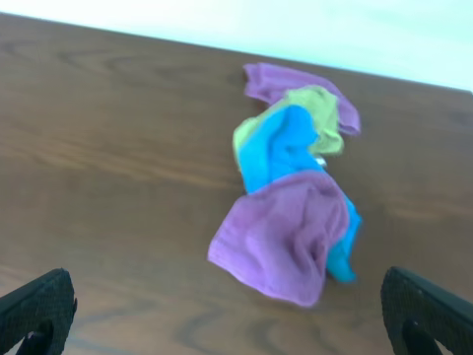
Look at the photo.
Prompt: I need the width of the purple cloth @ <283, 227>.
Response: Around 5.7 in, I'd say.

